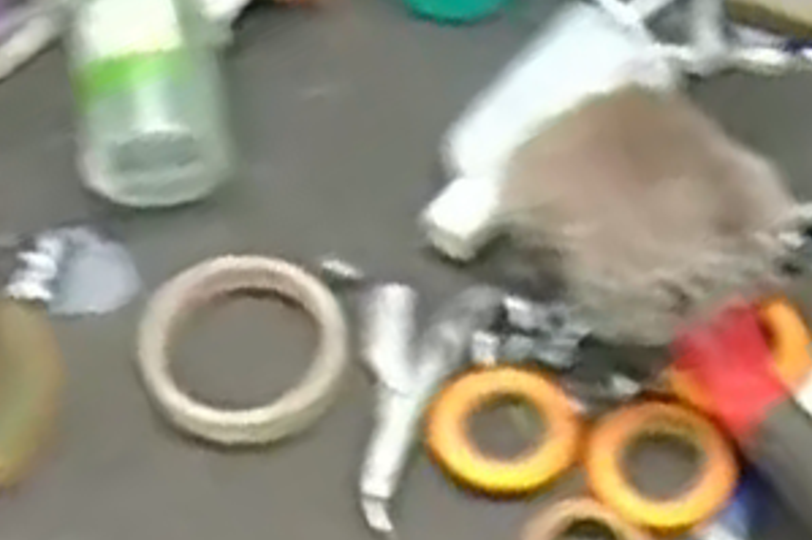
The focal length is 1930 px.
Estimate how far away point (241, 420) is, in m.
0.836
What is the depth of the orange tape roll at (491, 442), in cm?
83.5
